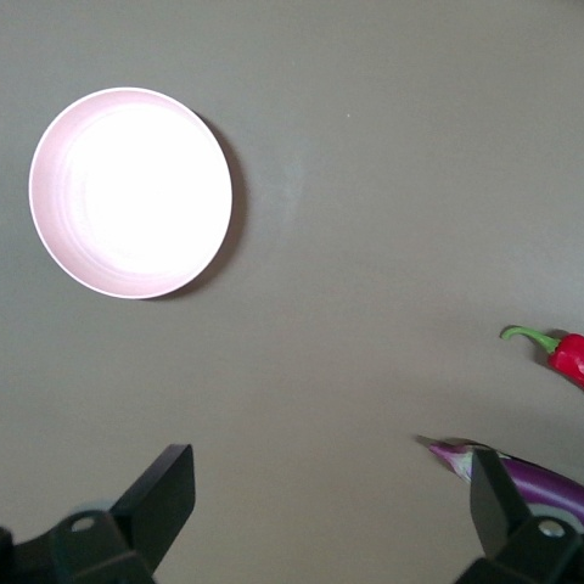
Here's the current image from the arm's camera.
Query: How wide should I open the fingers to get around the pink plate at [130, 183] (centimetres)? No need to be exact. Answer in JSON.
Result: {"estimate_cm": 20}
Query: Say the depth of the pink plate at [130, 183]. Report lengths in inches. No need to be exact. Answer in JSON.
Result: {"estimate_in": 18}
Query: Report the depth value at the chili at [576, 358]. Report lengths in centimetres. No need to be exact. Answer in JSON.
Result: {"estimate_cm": 44}
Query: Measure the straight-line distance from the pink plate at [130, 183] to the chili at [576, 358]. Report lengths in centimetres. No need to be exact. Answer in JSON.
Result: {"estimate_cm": 46}
